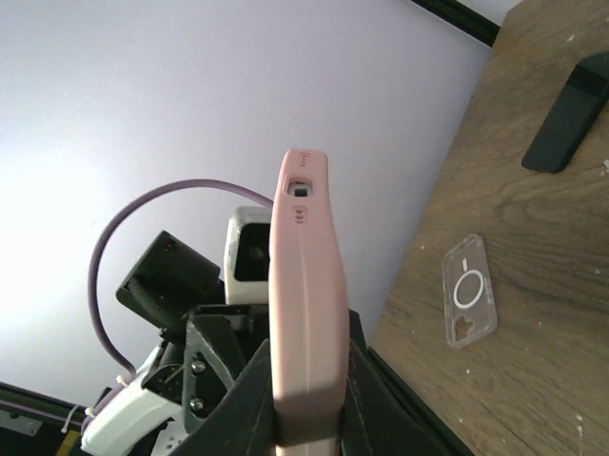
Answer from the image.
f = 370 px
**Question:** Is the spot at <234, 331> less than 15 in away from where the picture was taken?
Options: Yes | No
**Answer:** Yes

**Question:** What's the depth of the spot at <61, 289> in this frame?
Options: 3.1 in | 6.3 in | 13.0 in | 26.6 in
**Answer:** 26.6 in

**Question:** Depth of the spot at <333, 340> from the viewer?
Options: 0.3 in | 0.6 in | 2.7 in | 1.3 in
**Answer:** 2.7 in

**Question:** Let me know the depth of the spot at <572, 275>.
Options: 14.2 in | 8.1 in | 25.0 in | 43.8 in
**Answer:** 14.2 in

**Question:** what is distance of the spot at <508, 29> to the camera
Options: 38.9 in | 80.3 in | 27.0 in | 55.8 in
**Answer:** 27.0 in

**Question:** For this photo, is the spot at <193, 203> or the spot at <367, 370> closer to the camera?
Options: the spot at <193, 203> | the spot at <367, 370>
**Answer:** the spot at <367, 370>

